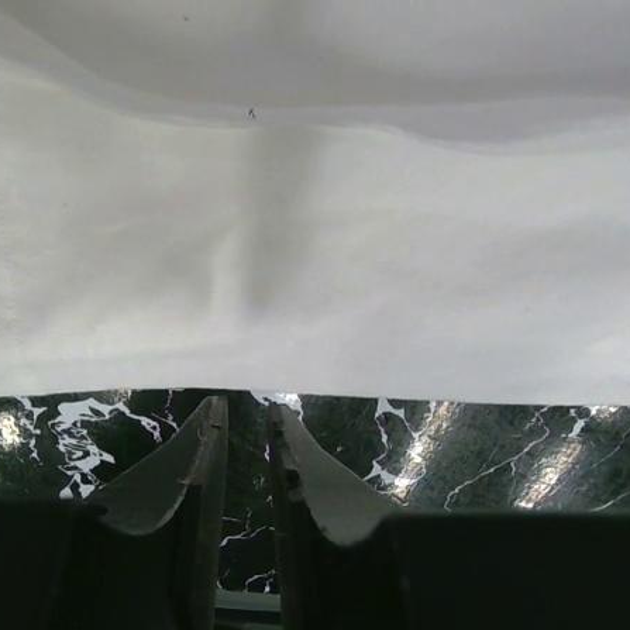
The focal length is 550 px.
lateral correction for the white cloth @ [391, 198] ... right
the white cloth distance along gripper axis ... 46 millimetres
